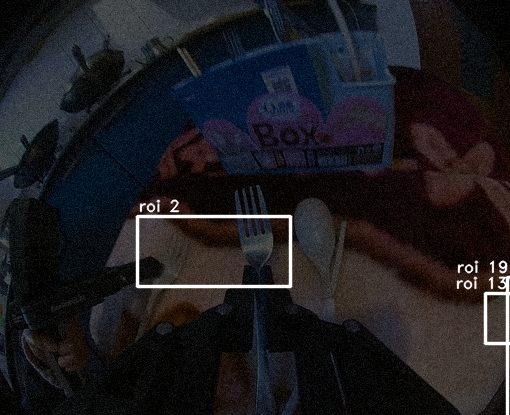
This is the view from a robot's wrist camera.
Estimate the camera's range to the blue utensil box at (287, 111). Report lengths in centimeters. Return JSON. {"estimate_cm": 12.6}
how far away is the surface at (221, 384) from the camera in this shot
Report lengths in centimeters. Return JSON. {"estimate_cm": 10.6}
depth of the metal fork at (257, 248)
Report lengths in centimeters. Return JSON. {"estimate_cm": 14.1}
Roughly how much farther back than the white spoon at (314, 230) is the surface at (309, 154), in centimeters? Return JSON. {"estimate_cm": 2.6}
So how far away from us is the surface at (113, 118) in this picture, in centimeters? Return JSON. {"estimate_cm": 39.1}
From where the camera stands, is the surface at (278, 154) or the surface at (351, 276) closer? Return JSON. {"estimate": "surface at (351, 276)"}
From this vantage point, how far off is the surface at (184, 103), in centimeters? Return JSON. {"estimate_cm": 14.5}
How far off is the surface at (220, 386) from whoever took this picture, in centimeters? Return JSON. {"estimate_cm": 10.6}
